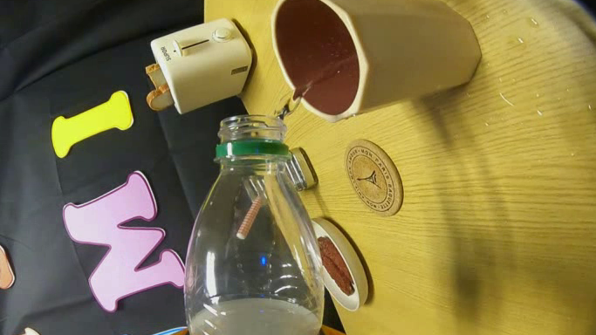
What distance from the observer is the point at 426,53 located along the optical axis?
0.116 meters

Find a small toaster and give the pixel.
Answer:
(202, 64)

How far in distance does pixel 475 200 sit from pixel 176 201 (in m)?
0.631

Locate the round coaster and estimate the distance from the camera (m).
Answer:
[373,177], 0.309 m

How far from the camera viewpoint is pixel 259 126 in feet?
0.376

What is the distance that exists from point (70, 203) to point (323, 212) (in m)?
0.665

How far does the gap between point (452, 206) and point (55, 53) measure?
1197 millimetres

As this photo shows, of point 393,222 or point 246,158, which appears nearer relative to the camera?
point 246,158

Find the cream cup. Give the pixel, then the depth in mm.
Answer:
(373, 51), 102 mm

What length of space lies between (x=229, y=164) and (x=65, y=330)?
2.867ft

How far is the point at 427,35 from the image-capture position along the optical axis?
0.111 meters

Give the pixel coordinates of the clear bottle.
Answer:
(253,282)

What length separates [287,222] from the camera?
0.349 feet

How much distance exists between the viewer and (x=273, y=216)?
10.5cm

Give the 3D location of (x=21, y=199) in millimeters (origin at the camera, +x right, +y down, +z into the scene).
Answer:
(-831, 61, 561)

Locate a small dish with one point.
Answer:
(343, 264)

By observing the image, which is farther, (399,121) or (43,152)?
(43,152)

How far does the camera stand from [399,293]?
334 mm

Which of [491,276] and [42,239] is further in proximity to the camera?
[42,239]

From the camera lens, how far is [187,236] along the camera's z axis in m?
0.624

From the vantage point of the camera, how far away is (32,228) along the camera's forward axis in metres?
0.544

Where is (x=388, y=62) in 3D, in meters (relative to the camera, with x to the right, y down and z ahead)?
(0.038, -0.051, 0.108)
